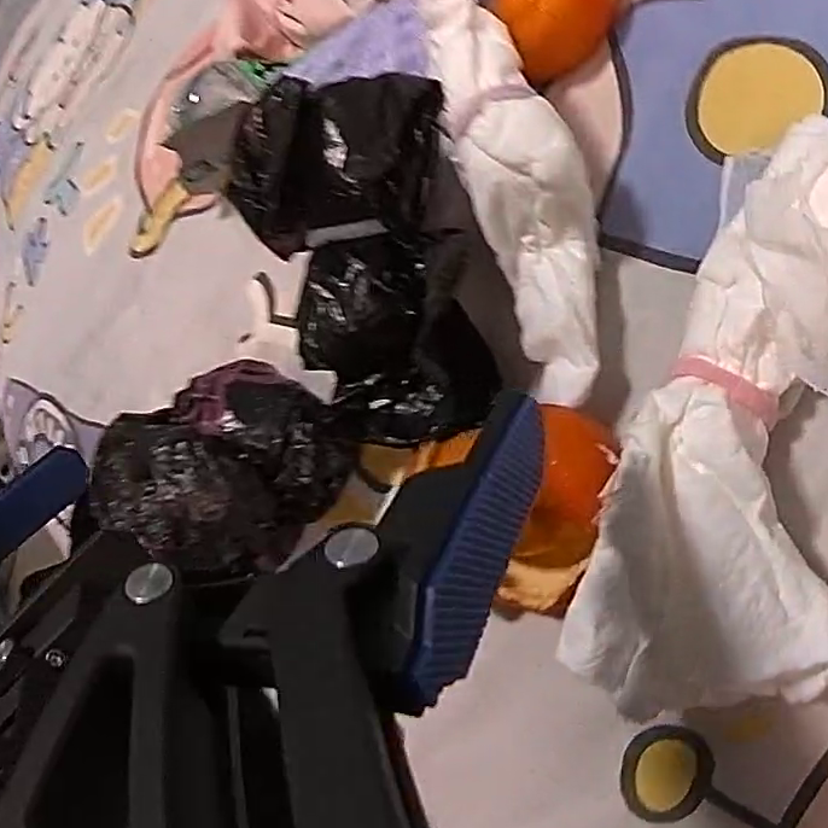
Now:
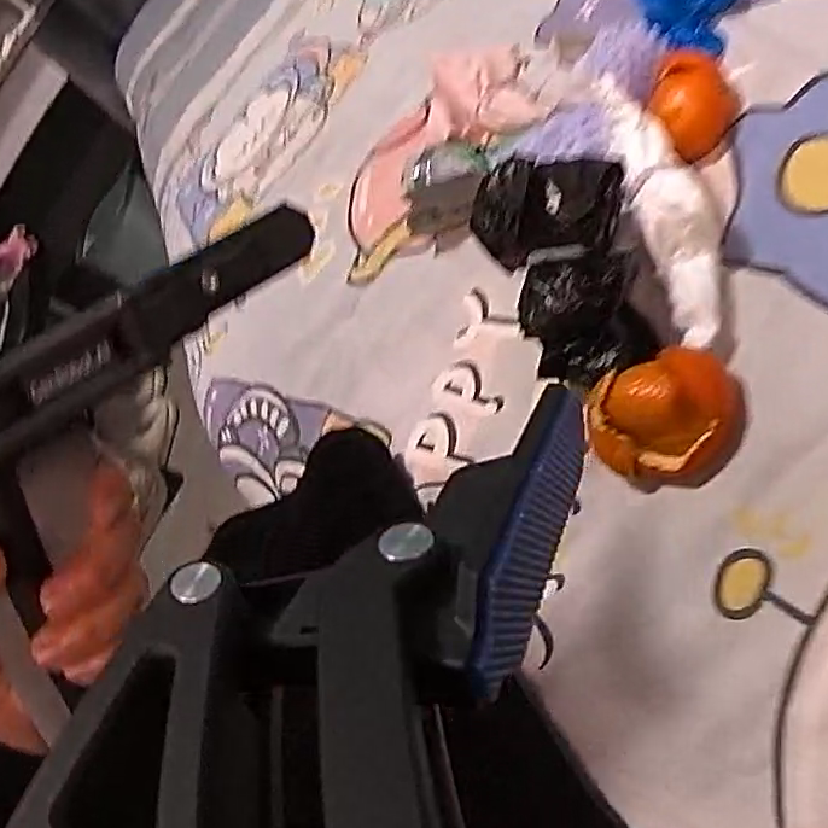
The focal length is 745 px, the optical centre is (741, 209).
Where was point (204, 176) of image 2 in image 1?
[18, 112]
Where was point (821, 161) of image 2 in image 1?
[758, 80]
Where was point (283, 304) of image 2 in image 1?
[69, 282]
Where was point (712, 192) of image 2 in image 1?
[584, 133]
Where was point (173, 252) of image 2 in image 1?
out of view
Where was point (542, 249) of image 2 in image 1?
[325, 225]
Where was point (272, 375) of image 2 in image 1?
[57, 382]
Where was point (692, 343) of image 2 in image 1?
[554, 393]
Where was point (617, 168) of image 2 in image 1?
[433, 94]
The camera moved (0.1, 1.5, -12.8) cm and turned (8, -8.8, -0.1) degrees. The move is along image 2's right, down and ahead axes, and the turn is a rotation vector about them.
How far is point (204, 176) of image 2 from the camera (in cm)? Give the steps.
Match in image 1: (18, 112)
Lens distortion: too large to triangulate
Estimated depth ≈ 66.3 cm
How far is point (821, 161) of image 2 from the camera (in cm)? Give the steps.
Match in image 1: (758, 80)
Lens distortion: small
Corrected for the turn = (758, 80) rotated by (-8, 8.8, 0.1) degrees = (873, 184)
Shift in x = 873 - 821 = 52 px
Pixels from centre = 873 - 741 = 132 px
Depth = (focal length * move right - pixels from centre * move ahead) / shift = (745 * 0.1 - 132 * (-12.8)) / 52 = (74.5 - (-1689.6)) / 52 = 1764.1 / 52 = 33.9 cm
